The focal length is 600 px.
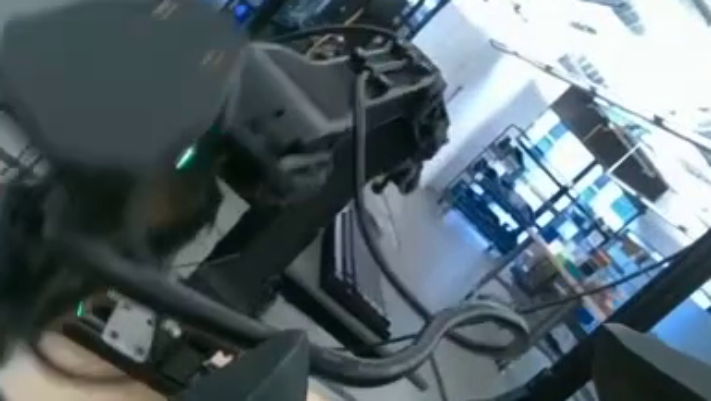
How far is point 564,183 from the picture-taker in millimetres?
5100

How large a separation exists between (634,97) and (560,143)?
2.309 ft

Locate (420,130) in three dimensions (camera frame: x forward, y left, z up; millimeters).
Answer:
(480, -52, 55)

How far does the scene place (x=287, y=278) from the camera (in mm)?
971

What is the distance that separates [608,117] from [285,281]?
4.734m

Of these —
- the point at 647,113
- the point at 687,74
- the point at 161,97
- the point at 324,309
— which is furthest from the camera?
the point at 647,113

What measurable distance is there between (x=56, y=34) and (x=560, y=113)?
17.684 ft

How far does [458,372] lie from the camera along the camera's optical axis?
4164 mm

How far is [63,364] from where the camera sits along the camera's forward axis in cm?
57.5

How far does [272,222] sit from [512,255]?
4865mm

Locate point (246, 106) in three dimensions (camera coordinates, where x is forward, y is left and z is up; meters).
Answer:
(0.275, 0.048, 0.042)

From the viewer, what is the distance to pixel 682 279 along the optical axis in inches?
25.50

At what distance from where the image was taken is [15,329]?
224mm

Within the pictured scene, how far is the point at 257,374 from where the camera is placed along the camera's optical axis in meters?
0.084

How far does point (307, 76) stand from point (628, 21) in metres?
4.712

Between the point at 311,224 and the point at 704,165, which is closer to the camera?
the point at 311,224

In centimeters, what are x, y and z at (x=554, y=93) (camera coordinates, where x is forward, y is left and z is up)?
(518.9, -174.4, 93.1)

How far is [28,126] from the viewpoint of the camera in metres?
0.177

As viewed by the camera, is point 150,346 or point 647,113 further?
point 647,113

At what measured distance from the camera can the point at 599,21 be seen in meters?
4.787

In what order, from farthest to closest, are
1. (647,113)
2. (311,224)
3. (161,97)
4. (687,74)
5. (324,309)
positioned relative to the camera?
(647,113) > (687,74) > (324,309) > (311,224) > (161,97)

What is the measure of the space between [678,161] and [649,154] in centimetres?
23.6

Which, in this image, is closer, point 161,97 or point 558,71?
point 161,97
